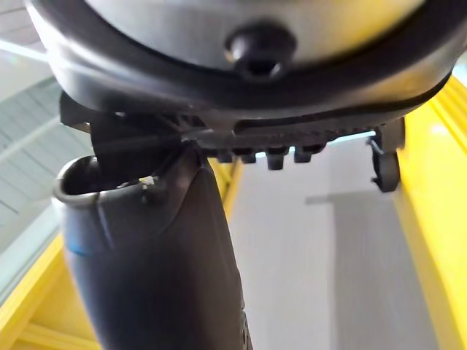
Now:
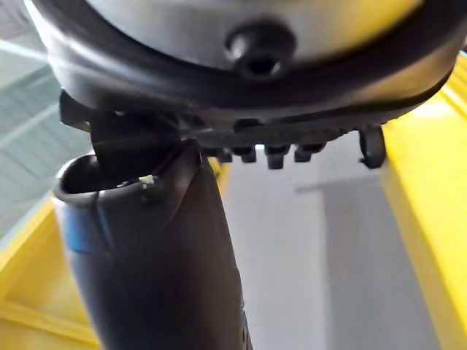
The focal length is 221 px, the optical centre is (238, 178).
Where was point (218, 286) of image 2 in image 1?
on the gripper
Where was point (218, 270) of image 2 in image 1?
on the gripper
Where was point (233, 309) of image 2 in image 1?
on the gripper
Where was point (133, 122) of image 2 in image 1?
on the gripper
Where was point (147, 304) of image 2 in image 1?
on the gripper
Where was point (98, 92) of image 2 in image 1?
on the gripper
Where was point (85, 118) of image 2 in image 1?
on the gripper
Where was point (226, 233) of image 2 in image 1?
on the gripper
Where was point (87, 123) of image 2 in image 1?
on the gripper
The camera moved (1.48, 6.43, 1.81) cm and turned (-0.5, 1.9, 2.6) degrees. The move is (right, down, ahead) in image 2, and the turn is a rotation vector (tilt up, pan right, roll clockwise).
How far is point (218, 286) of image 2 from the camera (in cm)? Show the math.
In image 1: it moves with the camera, so can't triangulate
Depth by eye ≈ 7.3 cm
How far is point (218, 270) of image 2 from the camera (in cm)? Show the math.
In image 1: it moves with the camera, so can't triangulate
Depth by eye ≈ 7.4 cm
